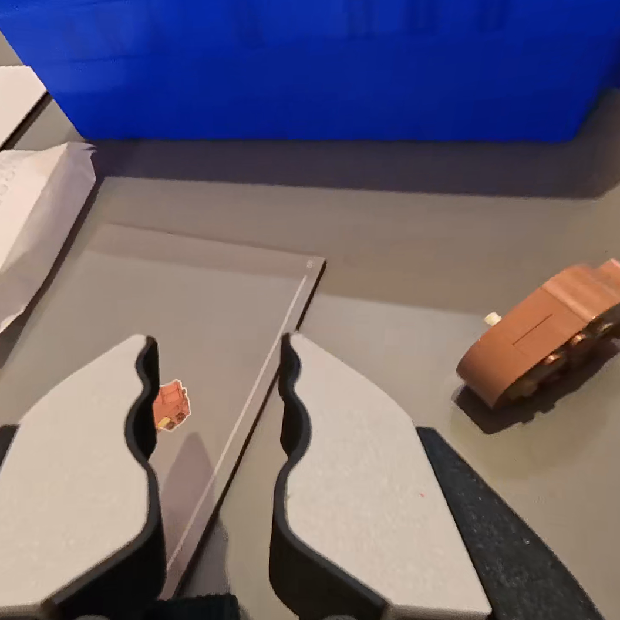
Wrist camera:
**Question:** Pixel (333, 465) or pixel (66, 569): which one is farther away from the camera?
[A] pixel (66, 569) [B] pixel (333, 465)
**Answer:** B

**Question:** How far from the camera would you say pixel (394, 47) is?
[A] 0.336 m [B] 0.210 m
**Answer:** B

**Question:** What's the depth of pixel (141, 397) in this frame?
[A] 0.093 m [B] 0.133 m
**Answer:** A

